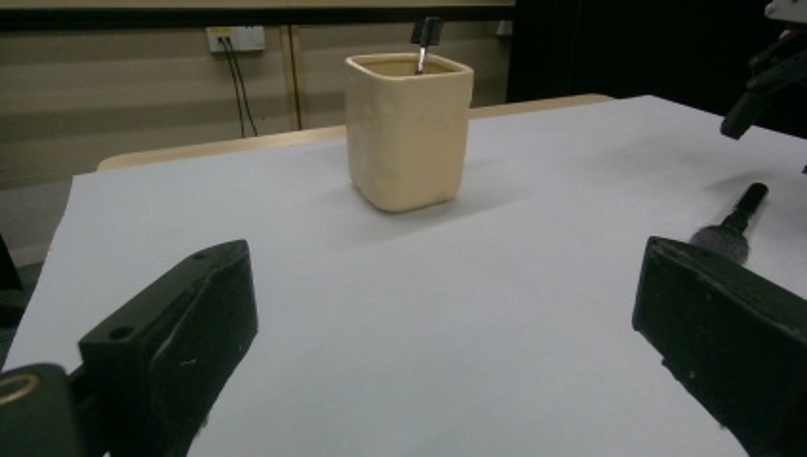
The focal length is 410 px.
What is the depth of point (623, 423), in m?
0.189
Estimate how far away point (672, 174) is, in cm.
42.3
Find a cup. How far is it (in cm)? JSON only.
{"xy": [410, 134], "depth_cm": 29.7}
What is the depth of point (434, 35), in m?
0.346
